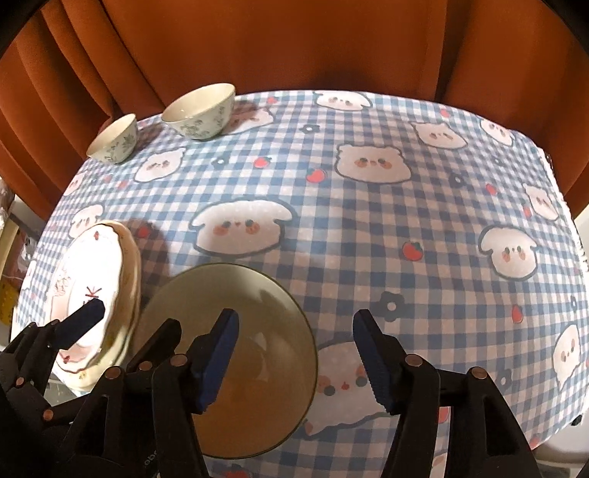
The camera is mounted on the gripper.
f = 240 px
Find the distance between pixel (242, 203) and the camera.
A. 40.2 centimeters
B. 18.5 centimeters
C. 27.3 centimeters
C. 27.3 centimeters
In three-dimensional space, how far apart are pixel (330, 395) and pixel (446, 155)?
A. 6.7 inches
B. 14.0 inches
B. 14.0 inches
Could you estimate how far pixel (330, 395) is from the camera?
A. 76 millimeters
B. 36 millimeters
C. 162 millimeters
C. 162 millimeters
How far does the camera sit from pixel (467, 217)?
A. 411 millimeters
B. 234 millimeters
B. 234 millimeters
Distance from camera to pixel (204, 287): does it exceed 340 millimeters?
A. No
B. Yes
A. No
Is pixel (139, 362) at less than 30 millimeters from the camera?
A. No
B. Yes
A. No
